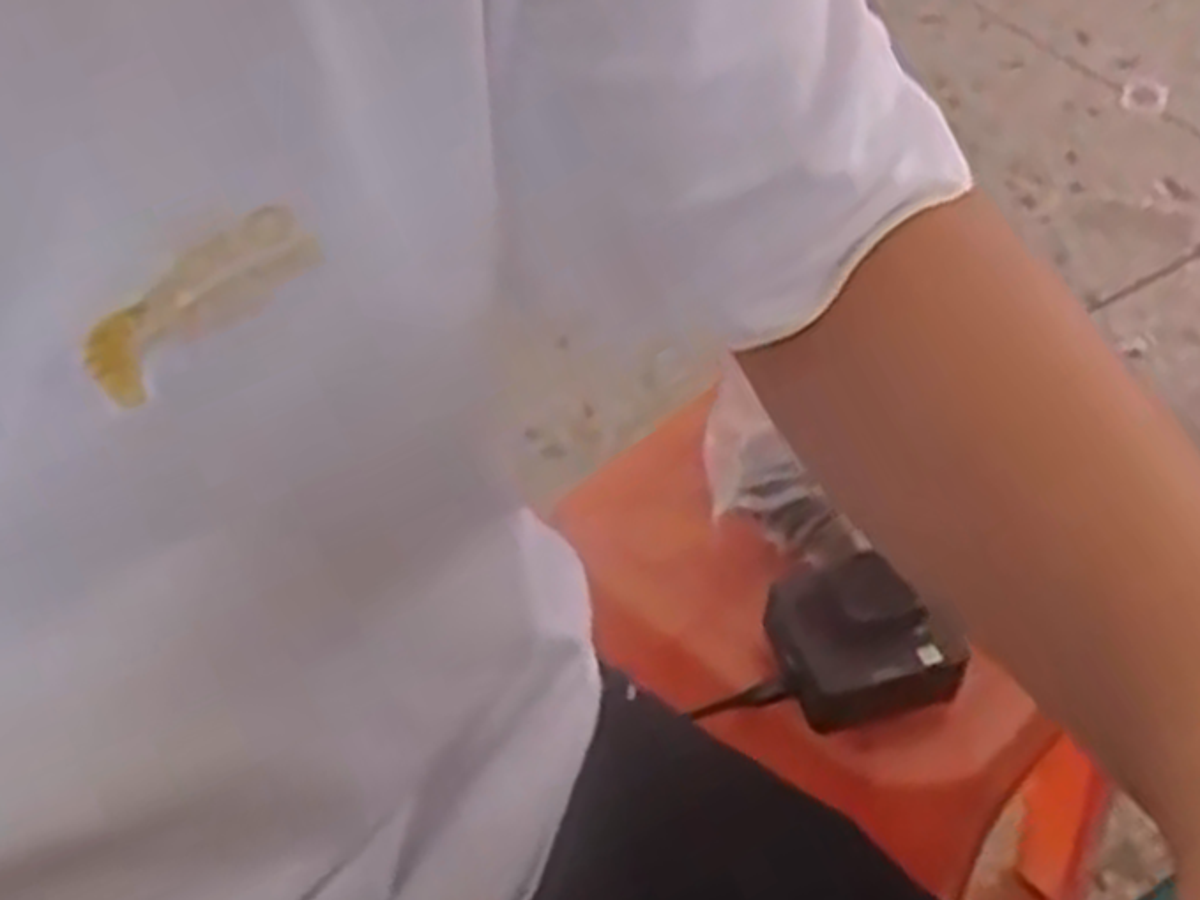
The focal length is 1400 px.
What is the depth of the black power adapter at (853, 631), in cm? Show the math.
Edge pixels: (782, 683), (955, 633)
Real span ≈ 8.8 cm
Apparent span = √((955 − 782)² + (683 − 633)²) = 180 px
Distance from the camera = focal length × real span / apparent span = 1400 × 8.8 / 180 = 68.4 cm
